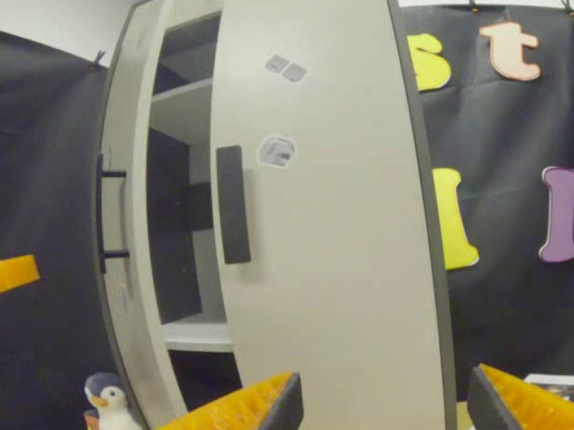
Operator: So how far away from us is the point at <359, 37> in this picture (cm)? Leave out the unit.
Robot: 42.6
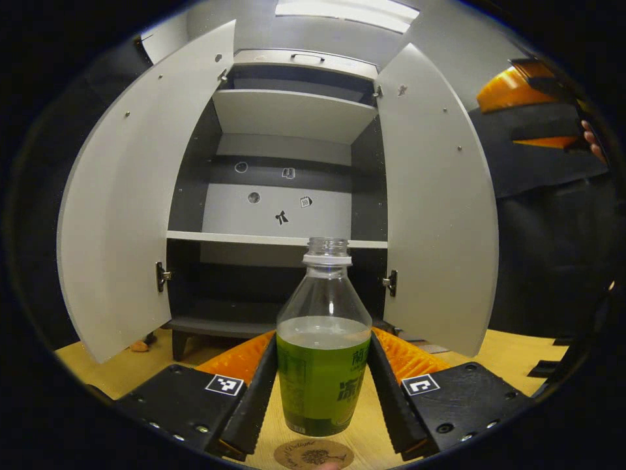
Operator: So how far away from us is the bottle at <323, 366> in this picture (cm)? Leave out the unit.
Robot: 9.6
